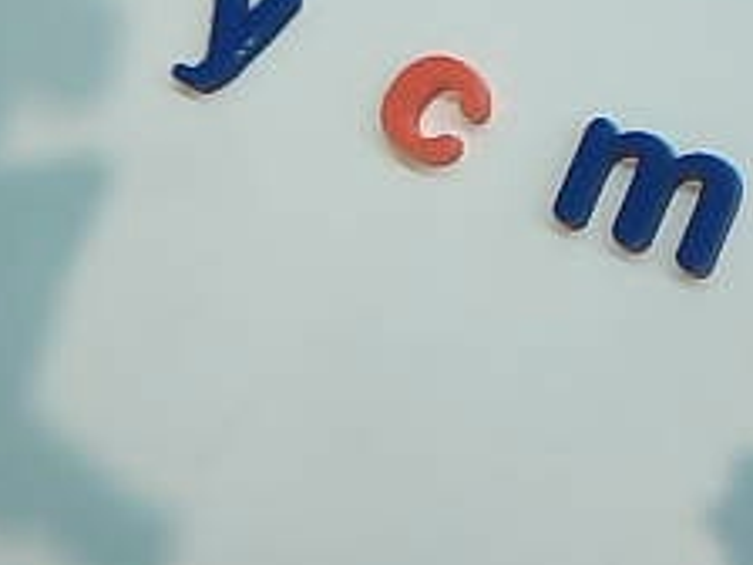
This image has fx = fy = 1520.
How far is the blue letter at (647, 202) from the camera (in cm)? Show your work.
Physical span ~ 2.2 cm
Edges: (629, 250), (668, 149)
Apparent span = sqrt((668 - 629)**2 + (250 - 149)**2) = 108 px
Depth = focal length * physical span / apparent span = 1520 * 2.2 / 108 = 31.0 cm
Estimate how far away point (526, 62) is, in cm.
33.1
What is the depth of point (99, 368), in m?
0.359
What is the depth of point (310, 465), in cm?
32.6
